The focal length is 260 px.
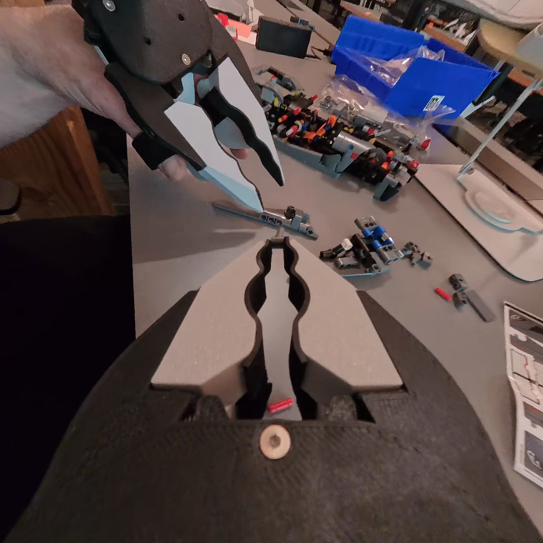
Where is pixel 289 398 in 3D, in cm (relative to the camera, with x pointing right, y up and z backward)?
(1.2, -7.9, -16.2)

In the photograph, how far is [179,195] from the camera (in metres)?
0.25

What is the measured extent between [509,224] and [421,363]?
41.1cm

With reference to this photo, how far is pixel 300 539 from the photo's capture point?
40 millimetres

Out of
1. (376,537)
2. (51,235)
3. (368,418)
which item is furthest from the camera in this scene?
(51,235)

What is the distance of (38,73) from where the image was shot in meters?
0.18

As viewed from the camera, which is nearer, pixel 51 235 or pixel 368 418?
pixel 368 418

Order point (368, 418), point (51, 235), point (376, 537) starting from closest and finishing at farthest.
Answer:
point (376, 537)
point (368, 418)
point (51, 235)

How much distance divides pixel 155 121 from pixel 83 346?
20.7 cm

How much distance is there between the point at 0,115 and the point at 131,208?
0.365 feet

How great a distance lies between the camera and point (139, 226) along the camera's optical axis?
218 mm

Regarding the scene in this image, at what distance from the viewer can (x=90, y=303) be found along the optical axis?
0.27m

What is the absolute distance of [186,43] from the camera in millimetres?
162

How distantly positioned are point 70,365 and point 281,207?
0.24 meters

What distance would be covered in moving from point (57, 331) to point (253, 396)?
203 mm

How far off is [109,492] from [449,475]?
0.06m

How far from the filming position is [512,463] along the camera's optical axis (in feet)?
0.56

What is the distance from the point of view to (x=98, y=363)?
0.24 m

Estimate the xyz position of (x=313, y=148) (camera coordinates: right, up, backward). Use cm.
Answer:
(5.9, 17.0, -34.4)

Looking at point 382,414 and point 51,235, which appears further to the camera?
point 51,235

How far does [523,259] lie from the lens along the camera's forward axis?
1.019 feet

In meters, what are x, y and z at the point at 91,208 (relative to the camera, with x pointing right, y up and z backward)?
(-0.467, 0.167, -0.674)
